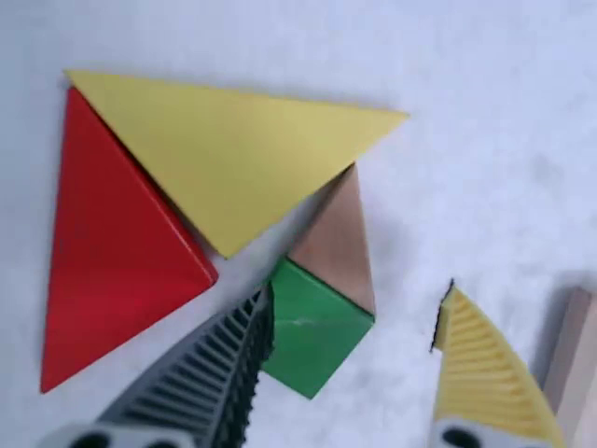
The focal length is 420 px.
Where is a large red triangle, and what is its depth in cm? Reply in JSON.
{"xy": [113, 243], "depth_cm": 12.5}
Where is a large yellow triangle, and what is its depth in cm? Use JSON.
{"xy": [225, 159], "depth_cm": 12.1}
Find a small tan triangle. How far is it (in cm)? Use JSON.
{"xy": [335, 241], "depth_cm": 12.5}
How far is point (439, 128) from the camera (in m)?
0.130
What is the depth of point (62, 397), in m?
0.146
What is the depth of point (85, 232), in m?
0.125
